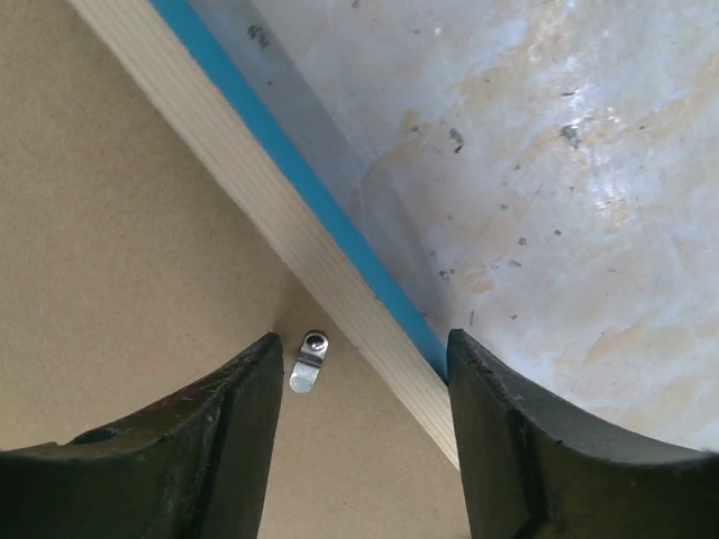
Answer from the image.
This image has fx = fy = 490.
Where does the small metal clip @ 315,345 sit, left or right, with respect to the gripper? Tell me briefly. The small metal clip @ 315,345 lies to the gripper's left.
